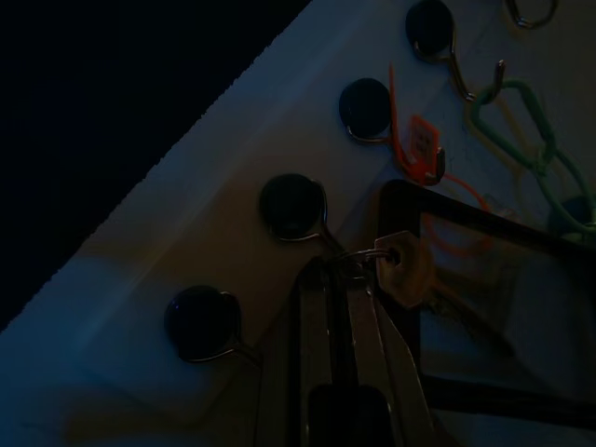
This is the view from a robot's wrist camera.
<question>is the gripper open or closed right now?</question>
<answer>The gripper looks closed or nearly closed, with its fingertips close together.</answer>
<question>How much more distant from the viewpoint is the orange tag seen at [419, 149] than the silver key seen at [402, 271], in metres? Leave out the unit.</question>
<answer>0.025</answer>
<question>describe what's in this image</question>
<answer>A dim view of a gripper next to a key at a pale board with a row of dark round hooks, with an orange tag, a green looped cord and a black rectangular frame nearby.</answer>
